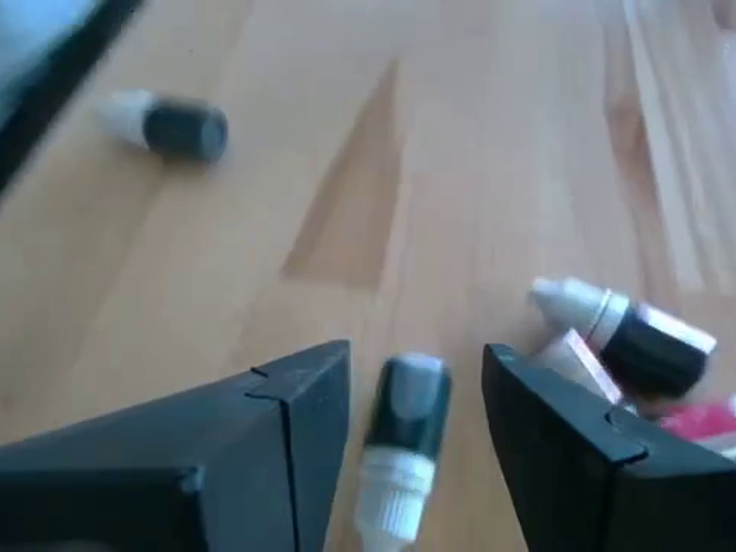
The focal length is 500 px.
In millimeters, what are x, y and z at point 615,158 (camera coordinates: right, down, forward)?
(97, -46, 193)

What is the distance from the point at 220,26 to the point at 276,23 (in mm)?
26

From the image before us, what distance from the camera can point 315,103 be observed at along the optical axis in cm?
20.6

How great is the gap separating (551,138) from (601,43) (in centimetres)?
7.6

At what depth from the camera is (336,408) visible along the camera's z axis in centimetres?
8.7

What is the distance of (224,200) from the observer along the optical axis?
0.177m

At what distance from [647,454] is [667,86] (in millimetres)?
215

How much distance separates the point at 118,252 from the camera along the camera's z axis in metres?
0.165

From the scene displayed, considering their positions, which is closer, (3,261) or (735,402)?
(735,402)

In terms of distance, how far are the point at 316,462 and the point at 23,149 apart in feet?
0.602

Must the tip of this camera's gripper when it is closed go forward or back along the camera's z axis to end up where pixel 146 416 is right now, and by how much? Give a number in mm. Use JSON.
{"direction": "back", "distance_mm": 49}

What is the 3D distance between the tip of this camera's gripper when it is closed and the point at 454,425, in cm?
3.8

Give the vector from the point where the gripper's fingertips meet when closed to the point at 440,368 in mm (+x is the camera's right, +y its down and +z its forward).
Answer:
(6, 5, 18)

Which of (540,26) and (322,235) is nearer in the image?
(322,235)

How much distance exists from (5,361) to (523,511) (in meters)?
0.145

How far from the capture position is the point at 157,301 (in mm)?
156

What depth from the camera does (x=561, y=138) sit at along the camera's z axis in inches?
7.81

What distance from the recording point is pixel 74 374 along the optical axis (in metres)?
0.142

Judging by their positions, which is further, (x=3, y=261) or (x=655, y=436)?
(x=3, y=261)

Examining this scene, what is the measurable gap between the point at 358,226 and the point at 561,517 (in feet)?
0.390

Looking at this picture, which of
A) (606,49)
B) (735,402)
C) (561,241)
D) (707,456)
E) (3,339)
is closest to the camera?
(707,456)

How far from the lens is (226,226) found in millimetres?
172

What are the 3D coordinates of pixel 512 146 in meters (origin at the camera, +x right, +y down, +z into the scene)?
(0.057, -0.051, 0.195)

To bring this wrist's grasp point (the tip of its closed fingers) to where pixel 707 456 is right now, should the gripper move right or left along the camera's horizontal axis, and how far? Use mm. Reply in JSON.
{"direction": "right", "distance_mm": 29}

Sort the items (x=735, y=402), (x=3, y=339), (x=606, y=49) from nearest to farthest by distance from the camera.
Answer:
(x=735, y=402), (x=3, y=339), (x=606, y=49)

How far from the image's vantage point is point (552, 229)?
0.571 feet

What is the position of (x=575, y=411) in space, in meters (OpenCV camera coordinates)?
(0.030, 0.020, 0.072)
